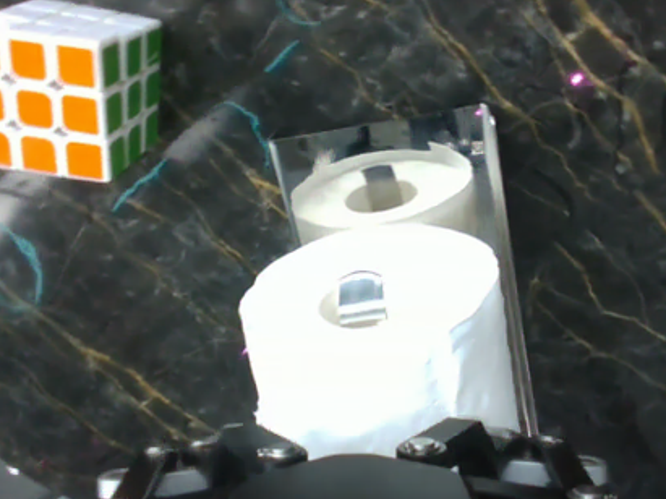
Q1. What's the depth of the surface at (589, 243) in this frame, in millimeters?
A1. 319 millimeters

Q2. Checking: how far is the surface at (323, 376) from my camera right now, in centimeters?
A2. 24.0 centimeters

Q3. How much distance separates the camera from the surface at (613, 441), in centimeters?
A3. 36.9 centimeters

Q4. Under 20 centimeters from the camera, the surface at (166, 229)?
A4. no

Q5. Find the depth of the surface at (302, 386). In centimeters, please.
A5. 24.5 centimeters

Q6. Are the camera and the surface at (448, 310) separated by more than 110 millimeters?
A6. yes

